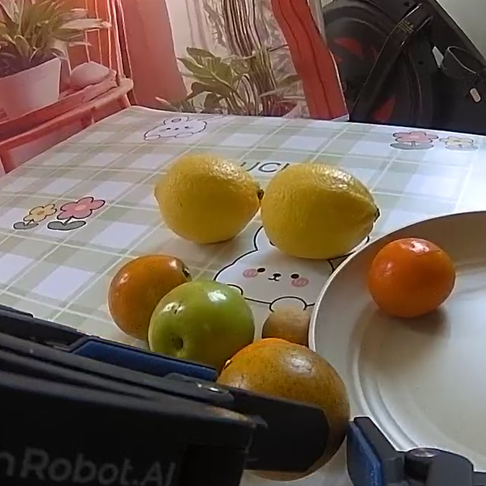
### Along the image's horizontal, which way should someone push the exercise bike at 410,66 to move it toward the plant at 29,31, right or left?
left

### Imagine showing someone this image flipped left-to-right; which object would they see farther left, the small orange at 410,272 or the plant at 29,31?
the small orange

### Comparing closeness to the camera, which of these claims is a mistake: the green apple at 202,320 is nearer or the plant at 29,31 is nearer?
the plant is nearer

### Copying the photo's arrangement of the exercise bike at 410,66 and the green apple at 202,320 onto a shelf, which side would the exercise bike at 410,66 occupy, right or left?
right

### Of the green apple at 202,320 or the small orange at 410,272, which one would someone be wrong to call the one on the left in this photo?
the small orange

### Someone ordered these by distance from the lens, farthest first: the plant at 29,31, then the small orange at 410,272. Is that correct or wrong?
correct

